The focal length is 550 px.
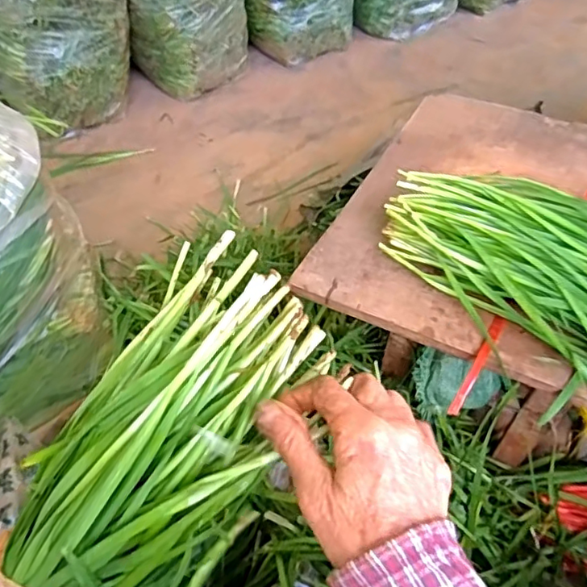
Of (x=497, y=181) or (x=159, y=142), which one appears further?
(x=159, y=142)

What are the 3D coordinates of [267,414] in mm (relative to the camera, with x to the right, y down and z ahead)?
(-15, 68, 308)

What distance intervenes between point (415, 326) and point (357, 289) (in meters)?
0.07

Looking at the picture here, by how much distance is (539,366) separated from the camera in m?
0.49

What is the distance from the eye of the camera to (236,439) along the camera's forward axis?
32.4cm

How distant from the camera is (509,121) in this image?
2.400ft

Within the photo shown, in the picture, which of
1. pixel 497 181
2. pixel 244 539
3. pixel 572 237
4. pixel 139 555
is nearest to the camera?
pixel 139 555

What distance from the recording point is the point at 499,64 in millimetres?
1569

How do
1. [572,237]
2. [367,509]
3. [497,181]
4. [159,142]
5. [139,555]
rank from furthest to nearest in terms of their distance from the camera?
1. [159,142]
2. [497,181]
3. [572,237]
4. [139,555]
5. [367,509]

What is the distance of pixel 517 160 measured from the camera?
68.3 cm

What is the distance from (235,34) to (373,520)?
1406 mm

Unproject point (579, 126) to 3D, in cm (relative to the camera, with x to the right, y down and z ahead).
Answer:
(36.8, -21.4, 73.0)

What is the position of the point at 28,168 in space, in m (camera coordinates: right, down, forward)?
(-0.262, -0.123, 0.542)

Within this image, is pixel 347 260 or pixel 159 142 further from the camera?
pixel 159 142

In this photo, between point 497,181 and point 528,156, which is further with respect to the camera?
point 528,156

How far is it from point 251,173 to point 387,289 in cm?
78.0

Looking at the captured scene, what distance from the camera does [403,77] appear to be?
148.9 centimetres

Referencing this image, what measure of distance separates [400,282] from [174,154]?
0.90 meters

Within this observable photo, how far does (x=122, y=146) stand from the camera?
133.1 cm

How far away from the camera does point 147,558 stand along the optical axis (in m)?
0.33

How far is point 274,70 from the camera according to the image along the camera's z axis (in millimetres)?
1528

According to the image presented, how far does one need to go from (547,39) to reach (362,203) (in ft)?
4.49

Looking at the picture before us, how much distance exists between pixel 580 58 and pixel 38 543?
1.76 m
